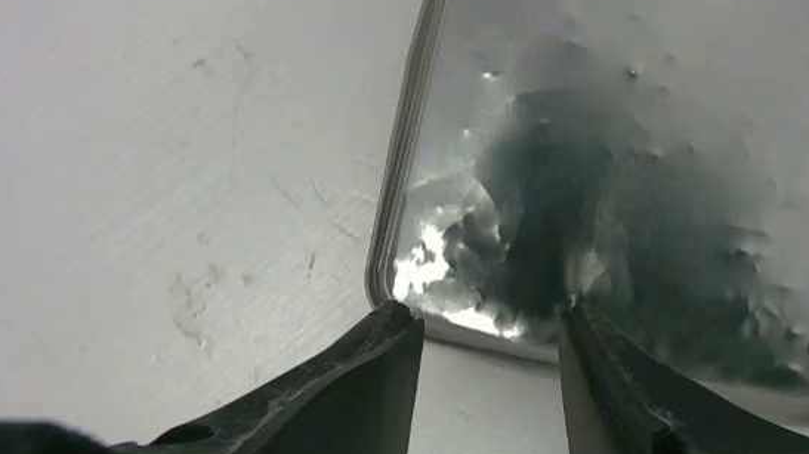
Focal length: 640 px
Which way, and how far, should the hand shift sideways to be centered on the square gridded tin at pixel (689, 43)? Roughly is fine. Reply in plain English. My estimate is 0.07 metres right.
What's the approach-axis offset to the square gridded tin from the fingertips? Roughly is fine. Reply in plain English. 0.12 metres more.
